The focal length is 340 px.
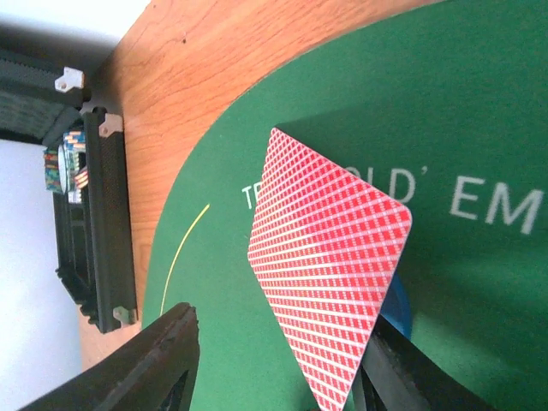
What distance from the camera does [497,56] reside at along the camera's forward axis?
2.95 inches

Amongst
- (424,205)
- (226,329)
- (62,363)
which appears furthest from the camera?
(62,363)

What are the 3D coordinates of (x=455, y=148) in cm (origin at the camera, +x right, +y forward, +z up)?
(4.6, 8.4, 1.4)

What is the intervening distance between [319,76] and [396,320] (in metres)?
0.08

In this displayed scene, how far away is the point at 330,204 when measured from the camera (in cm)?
9.7

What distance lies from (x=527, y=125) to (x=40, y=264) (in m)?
0.77

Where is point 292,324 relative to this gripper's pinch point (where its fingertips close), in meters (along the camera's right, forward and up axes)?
(0.005, 0.014, -0.005)

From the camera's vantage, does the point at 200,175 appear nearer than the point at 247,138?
No

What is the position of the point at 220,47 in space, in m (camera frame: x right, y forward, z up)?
(-0.027, 0.169, 0.080)

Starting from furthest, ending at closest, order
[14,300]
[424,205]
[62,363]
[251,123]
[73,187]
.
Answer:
[62,363]
[14,300]
[73,187]
[251,123]
[424,205]

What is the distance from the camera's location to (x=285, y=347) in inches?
5.73

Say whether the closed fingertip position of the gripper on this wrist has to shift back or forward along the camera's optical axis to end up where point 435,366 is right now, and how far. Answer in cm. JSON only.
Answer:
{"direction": "back", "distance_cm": 3.4}

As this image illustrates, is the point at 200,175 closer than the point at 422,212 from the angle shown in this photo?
No

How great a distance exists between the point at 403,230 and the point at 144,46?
0.832 ft

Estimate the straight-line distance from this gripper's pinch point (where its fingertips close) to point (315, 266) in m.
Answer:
0.02

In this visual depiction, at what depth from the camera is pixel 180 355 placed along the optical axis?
3.11 inches

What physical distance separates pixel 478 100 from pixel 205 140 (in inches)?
5.43

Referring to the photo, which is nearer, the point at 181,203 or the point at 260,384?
the point at 260,384

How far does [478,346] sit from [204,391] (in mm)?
185

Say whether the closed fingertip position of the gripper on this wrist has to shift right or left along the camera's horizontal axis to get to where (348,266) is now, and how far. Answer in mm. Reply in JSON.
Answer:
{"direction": "right", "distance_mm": 18}

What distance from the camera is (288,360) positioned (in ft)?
0.48

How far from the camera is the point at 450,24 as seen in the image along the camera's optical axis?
82 mm

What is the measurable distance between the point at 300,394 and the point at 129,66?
0.28 m

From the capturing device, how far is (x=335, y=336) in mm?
88

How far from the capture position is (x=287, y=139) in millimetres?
127

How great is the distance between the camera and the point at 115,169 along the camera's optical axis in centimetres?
30.8

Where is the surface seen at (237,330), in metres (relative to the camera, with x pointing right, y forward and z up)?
(-0.019, 0.177, -0.066)
